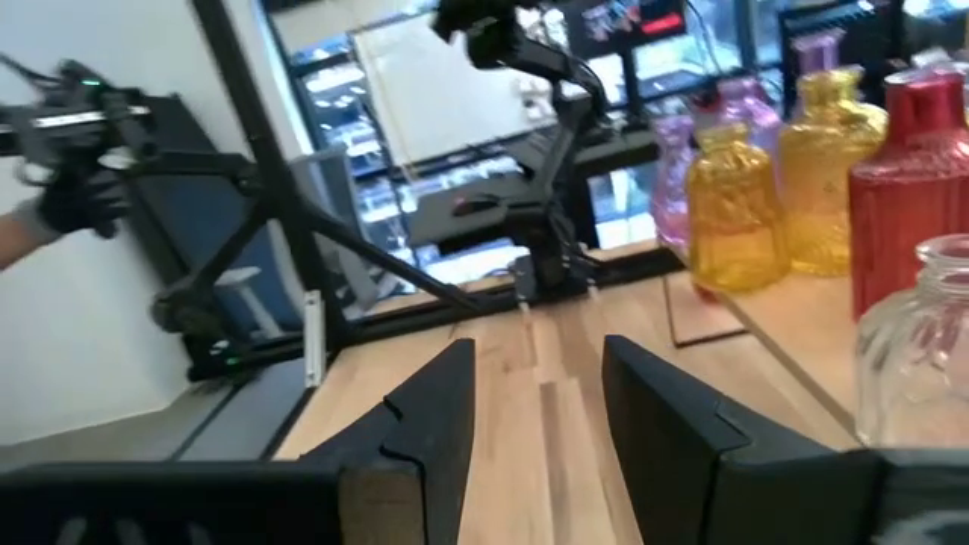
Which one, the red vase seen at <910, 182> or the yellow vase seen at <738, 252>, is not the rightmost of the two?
The yellow vase.
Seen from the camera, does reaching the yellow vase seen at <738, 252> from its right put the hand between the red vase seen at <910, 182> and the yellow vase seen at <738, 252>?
Yes.
